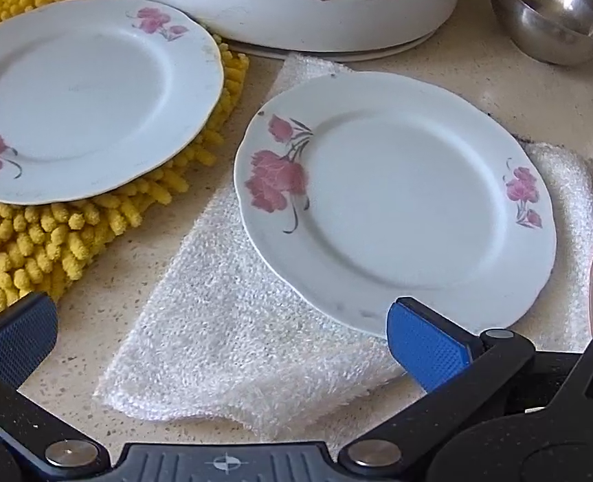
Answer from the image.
- Can you estimate how far the surface at [214, 454] is from the surface at [308, 50]? Round it.
- 29 centimetres
- I'd like to know which is nearer the camera: the surface at [490, 60] or the surface at [119, 139].
- the surface at [119, 139]
- For this photo, is the surface at [308, 50] or the surface at [214, 454] closer to the camera?
- the surface at [214, 454]
- Can you tell me which is farther away, the surface at [146, 401] or the surface at [441, 392]?
- the surface at [146, 401]
- From the camera, how far is the surface at [276, 137]? Round it.
- 26 centimetres
- Calculate the distance from the surface at [276, 137] to the surface at [146, 401]. Round it.
- 15 centimetres
- Please compute the straight-line distance between the surface at [490, 60] and the surface at [119, 139]. Round it.
- 28 centimetres
